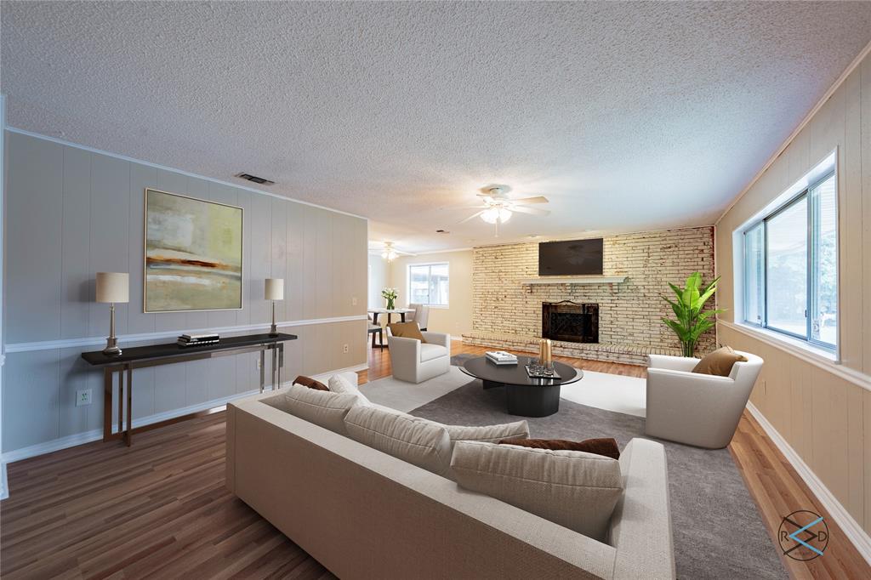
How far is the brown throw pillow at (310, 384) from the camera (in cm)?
227.2
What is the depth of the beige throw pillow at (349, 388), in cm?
225.6
